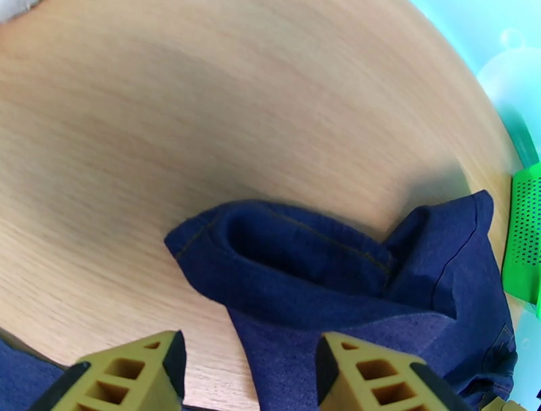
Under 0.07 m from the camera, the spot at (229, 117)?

Nope.

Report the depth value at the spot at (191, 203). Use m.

Somewhere near 0.142 m.

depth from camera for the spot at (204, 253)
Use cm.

Somewhere near 13.1 cm.

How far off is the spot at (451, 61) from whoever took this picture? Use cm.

The spot at (451, 61) sits about 24.6 cm away.

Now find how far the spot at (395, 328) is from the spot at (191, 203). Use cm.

They're about 15.1 cm apart.

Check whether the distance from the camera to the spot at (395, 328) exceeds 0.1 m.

Yep.

